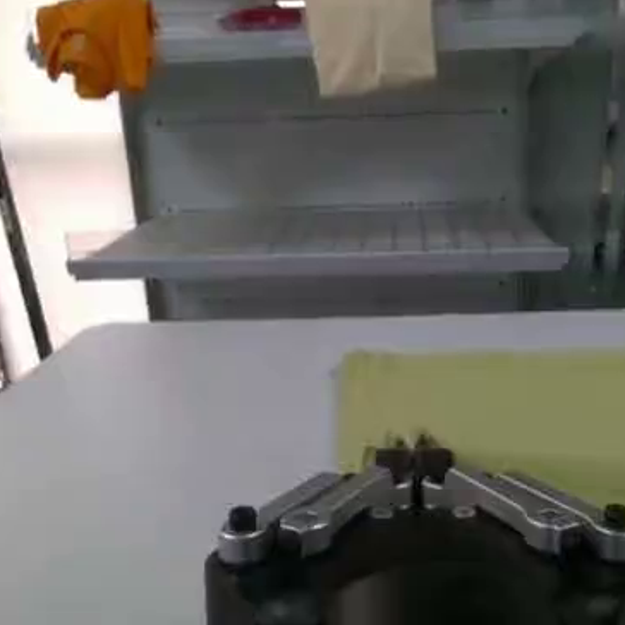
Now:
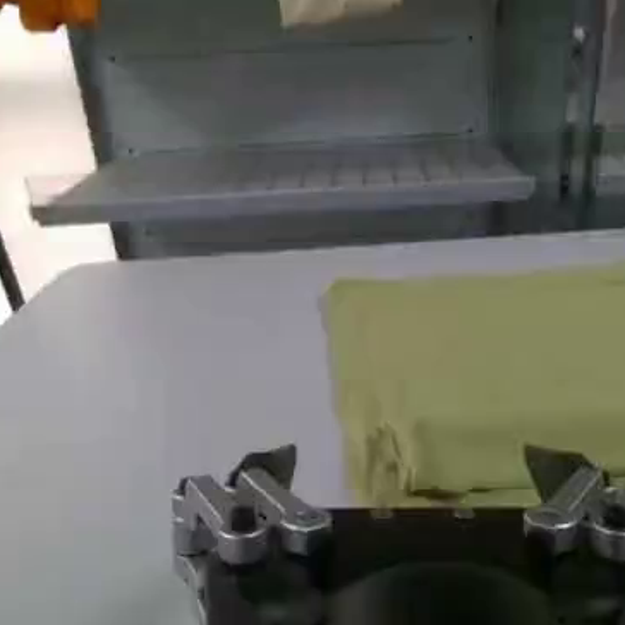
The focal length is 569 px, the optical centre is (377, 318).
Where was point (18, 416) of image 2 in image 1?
[9, 488]
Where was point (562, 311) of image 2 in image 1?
[594, 399]
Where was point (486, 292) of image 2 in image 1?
[512, 373]
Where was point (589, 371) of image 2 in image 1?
[624, 471]
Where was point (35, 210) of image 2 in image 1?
[72, 265]
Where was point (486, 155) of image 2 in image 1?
[519, 224]
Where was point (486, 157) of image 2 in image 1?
[519, 226]
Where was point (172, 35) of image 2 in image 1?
[217, 102]
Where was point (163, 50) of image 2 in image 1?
[208, 116]
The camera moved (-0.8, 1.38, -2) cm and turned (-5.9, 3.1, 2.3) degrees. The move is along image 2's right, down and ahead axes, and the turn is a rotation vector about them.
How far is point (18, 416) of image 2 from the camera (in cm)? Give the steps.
In image 1: (9, 488)
Lens distortion: small
With the camera's turn undone = (9, 488) rotated by (5.9, -3.1, -2.3) degrees = (-19, 446)
Shift in x = -19 - 18 = -37 px
Pixels from centre = -19 - 377 = -396 px
Depth = (focal length * move right - pixels from centre * move ahead) / shift = (569 * (-0.8) - (-396) * (-2)) / (-37) = (-455.2 - 792) / (-37) = -1247.2 / (-37) = 33.7 cm
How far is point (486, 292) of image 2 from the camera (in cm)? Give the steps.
In image 1: (512, 373)
Lens distortion: small
With the camera's turn undone = (512, 373) rotated by (5.9, -3.1, -2.3) degrees = (480, 309)
Shift in y = 309 - 292 = 17 px
Pixels from centre = 309 - 318 = -9 px
Depth = (focal length * move down - pixels from centre * move ahead) / shift = (569 * 1.38 - (-9) * (-2)) / 17 = (785.22 - 18) / 17 = 767.22 / 17 = 45.1 cm
